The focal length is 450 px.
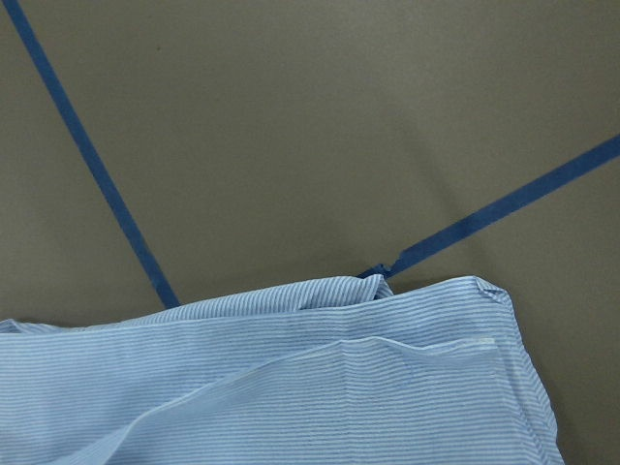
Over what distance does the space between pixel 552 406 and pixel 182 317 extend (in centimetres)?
21.2

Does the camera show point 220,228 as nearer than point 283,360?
No

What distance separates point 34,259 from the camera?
0.969 feet

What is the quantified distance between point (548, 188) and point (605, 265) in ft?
0.164

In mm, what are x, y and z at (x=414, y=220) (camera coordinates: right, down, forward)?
(58, -6, 252)

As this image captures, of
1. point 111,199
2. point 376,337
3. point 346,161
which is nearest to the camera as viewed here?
point 376,337

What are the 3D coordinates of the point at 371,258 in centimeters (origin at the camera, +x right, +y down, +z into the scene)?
(3.5, 1.6, 25.7)

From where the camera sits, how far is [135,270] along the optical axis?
0.930 feet

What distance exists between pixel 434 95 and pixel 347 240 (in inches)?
3.72

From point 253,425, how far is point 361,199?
14.5cm

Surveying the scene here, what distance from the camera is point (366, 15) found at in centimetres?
25.4

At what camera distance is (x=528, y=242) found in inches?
9.50

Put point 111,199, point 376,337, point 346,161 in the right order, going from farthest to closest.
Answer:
point 111,199 → point 346,161 → point 376,337

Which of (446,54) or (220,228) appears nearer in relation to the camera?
(446,54)

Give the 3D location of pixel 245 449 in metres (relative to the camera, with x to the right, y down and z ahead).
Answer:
(-0.038, 0.126, 0.260)

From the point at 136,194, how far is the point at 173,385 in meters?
0.120

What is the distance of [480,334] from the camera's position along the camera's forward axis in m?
0.236

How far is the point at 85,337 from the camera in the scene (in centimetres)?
27.6

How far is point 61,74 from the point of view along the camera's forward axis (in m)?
0.289

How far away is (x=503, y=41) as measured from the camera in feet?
0.793

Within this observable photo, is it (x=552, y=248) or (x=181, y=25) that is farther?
(x=181, y=25)

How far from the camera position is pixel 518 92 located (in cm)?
24.1
